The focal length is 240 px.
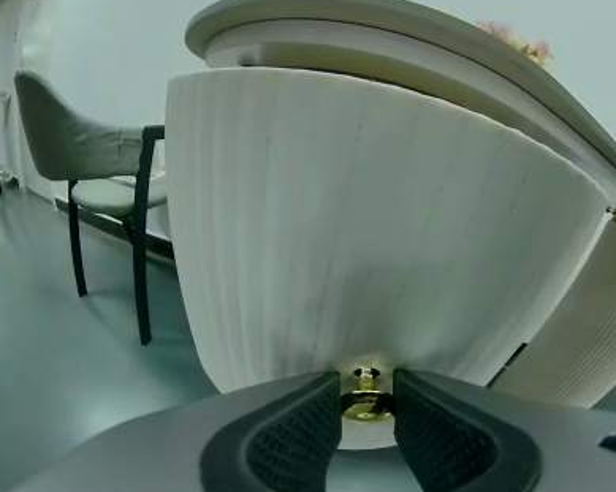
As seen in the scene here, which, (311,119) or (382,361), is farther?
(382,361)

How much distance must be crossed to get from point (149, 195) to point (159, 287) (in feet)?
1.72

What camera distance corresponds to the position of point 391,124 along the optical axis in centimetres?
6.6

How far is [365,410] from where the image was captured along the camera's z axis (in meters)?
0.09

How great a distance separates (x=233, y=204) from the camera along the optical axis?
98mm

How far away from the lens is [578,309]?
0.37m

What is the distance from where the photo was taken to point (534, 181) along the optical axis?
0.06 meters

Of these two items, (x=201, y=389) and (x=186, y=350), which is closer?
(x=201, y=389)

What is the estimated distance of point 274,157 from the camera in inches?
3.28

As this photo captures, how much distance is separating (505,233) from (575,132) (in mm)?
172

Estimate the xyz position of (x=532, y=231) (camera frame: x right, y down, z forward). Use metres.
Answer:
(0.087, -0.007, 0.068)

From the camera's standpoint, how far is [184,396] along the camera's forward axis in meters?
0.64

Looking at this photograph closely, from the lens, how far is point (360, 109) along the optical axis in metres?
0.07

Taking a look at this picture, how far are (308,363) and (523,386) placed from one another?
34.53 inches

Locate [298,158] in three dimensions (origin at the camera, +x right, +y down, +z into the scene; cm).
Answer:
(-0.4, -3.0, 8.1)

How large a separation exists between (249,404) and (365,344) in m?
0.05

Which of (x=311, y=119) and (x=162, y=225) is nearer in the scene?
(x=311, y=119)

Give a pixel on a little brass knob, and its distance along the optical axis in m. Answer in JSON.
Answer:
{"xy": [365, 391], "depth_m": 0.091}
